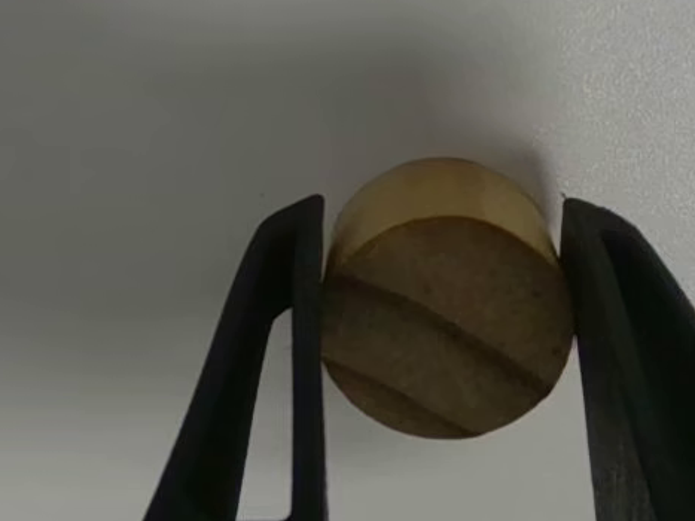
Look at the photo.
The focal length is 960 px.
From where this photo was taken, how far away is the surface at (198, 195), in cm?
13.8 centimeters.
Need depth of the surface at (255, 502) from the camera. Give it in cm.
Roughly 15.9 centimeters.
What distance is there between the surface at (198, 195) and the surface at (503, 380), in cm?
My estimate is 5.1 centimeters.
How far away does the surface at (503, 380) sit from the point where this was shot, in cm?
It's 11.7 centimeters away.
Please identify which of the surface at (259, 280) and the surface at (228, 87) is nearest the camera.
The surface at (259, 280) is nearer.
What's the straight distance from the surface at (537, 37) over to the surface at (228, 87), in cm?
They're about 4.2 centimeters apart.
